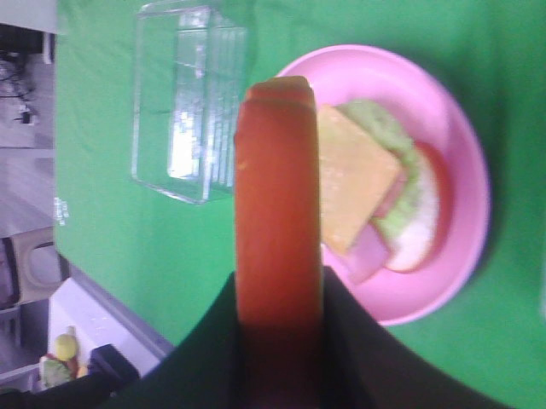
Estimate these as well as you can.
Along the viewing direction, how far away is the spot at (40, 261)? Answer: 1.94 meters
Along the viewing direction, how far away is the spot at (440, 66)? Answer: 0.30 meters
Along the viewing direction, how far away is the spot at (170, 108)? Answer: 0.52 meters
